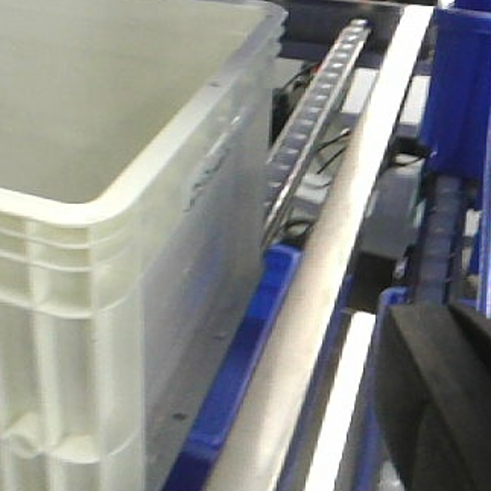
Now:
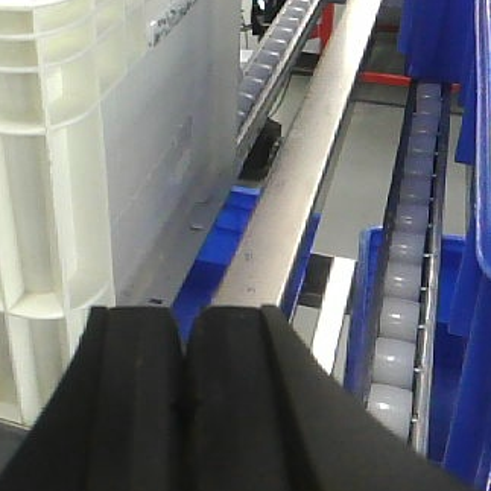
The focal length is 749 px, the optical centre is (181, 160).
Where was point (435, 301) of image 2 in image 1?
hidden
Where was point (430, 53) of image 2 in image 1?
[451, 150]
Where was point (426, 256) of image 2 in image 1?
hidden
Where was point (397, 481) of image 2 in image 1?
on the gripper
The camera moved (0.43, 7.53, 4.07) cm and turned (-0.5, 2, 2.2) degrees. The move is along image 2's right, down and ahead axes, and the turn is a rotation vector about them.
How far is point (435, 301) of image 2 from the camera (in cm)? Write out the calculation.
Same point in image 1: hidden, so can't triangulate
Depth ~ 47.2 cm
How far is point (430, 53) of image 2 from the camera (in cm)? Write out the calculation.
Same point in image 1: (451, 150)
Lens distortion: small
Without the rotation = (451, 150) rotated by (0.5, -2, -2.2) degrees = (421, 134)
Shift in y = 134 - 53 = 81 px
Pixels from centre = 134 - 160 = -26 px
Depth = (focal length * move down - pixels from centre * move ahead) / shift = (749 * 7.53 - (-26) * 4.07) / 81 = (5639.97 - (-105.82)) / 81 = 5745.79 / 81 = 70.9 cm
